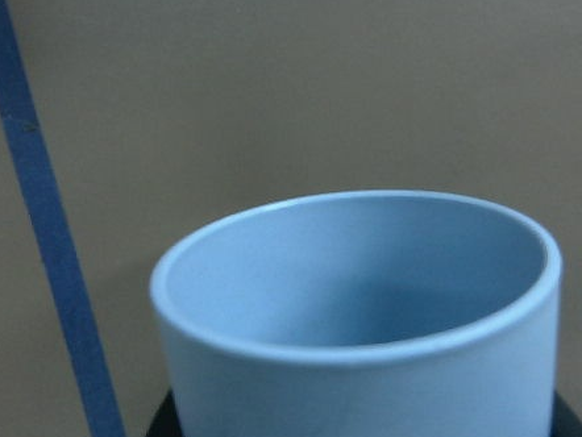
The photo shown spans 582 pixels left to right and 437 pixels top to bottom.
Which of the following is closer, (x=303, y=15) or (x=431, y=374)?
(x=431, y=374)

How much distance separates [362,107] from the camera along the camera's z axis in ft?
0.590

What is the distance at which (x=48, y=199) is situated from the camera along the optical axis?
17.8cm

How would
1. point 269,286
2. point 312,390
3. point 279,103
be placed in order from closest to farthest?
1. point 312,390
2. point 269,286
3. point 279,103

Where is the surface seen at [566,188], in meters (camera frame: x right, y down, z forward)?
(0.087, -0.009, 0.189)

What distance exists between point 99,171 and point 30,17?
0.152 feet

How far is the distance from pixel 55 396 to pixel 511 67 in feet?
0.556

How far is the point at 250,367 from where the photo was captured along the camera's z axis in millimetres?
98

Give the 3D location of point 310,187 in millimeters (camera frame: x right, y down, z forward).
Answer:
(6, -9, 183)

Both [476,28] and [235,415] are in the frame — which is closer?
[235,415]

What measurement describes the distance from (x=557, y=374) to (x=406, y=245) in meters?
0.082

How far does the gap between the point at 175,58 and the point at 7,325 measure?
0.093m

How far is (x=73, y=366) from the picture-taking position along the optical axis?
0.187 m

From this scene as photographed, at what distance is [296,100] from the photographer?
17.8 centimetres

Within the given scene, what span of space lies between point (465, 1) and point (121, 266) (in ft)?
0.421

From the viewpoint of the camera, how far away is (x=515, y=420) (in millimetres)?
110

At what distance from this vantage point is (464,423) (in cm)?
10.1

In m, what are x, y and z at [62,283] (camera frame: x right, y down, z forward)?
(-0.067, 0.019, 0.183)

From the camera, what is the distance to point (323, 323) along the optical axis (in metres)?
0.160

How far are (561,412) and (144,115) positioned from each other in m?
0.130

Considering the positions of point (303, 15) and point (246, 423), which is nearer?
point (246, 423)

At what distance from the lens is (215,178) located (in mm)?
180

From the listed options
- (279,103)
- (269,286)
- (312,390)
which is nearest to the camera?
(312,390)
